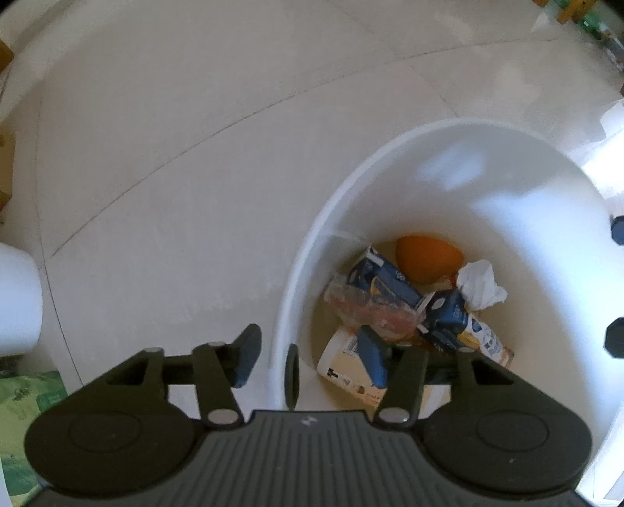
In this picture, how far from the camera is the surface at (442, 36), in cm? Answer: 36.5
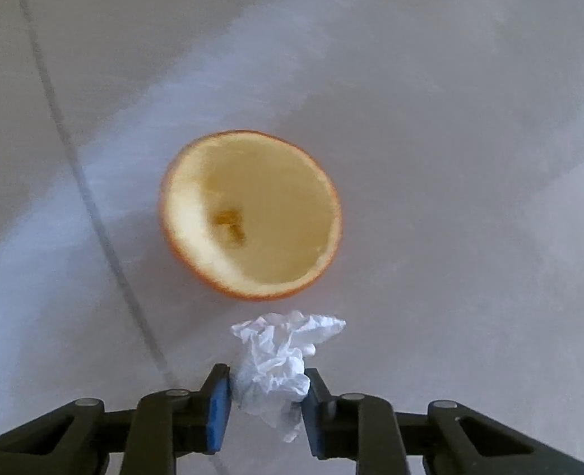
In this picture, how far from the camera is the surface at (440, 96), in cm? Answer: 24.6
